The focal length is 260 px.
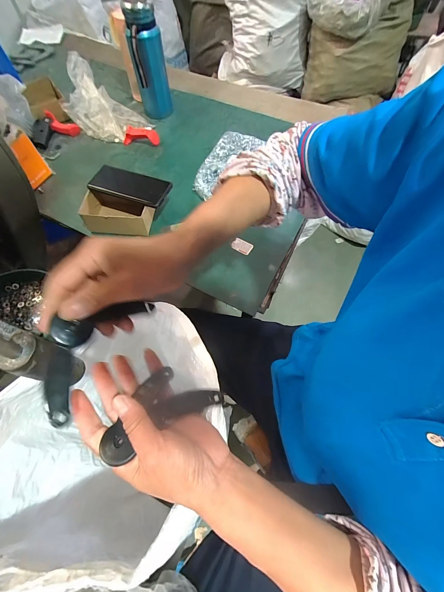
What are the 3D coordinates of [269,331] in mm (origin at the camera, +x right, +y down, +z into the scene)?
(98, 72, 540)

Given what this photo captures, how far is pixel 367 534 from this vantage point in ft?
0.77

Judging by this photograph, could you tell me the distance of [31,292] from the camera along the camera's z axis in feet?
1.25

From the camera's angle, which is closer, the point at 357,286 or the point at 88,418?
the point at 88,418

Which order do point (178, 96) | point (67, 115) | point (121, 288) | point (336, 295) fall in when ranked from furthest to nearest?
1. point (336, 295)
2. point (178, 96)
3. point (67, 115)
4. point (121, 288)

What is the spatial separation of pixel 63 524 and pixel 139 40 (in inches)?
34.73

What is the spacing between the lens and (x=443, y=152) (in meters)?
0.17

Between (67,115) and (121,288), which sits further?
(67,115)

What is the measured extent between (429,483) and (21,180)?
600mm

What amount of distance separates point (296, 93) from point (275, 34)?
0.37 m

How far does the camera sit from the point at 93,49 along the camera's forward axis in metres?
0.73

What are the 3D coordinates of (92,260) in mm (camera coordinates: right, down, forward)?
(-104, -29, 212)

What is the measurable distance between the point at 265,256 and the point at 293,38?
42.77 inches

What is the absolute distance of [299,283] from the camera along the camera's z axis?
1331 mm

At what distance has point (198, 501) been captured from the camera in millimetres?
207

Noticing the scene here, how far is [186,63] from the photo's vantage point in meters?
1.24

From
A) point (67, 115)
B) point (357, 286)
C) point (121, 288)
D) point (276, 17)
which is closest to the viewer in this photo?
point (121, 288)

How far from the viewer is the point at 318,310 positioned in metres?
1.29

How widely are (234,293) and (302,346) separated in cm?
14.8

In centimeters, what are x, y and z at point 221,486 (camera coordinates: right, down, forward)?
(0.0, 15.4, 21.3)

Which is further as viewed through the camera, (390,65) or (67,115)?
(390,65)

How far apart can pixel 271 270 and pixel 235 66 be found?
1.14 m

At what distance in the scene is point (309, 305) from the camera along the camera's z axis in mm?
1305
